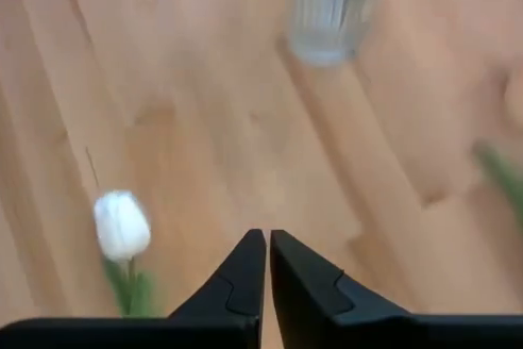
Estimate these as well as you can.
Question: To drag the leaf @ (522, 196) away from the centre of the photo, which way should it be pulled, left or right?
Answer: right

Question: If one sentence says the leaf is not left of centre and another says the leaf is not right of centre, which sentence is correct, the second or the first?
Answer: the first

